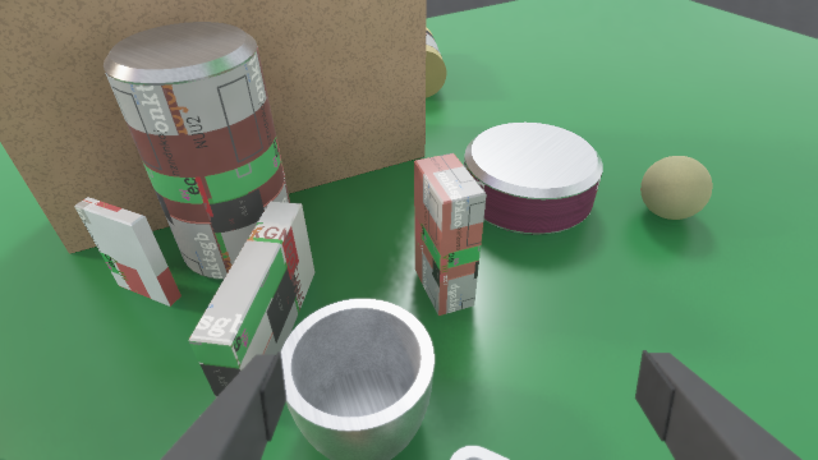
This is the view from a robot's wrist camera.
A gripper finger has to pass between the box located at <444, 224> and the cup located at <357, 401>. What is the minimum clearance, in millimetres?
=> 36
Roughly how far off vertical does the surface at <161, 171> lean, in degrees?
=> 0
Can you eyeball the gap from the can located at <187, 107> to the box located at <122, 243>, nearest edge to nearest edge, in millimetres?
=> 14
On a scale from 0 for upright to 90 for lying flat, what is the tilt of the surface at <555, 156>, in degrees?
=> 90
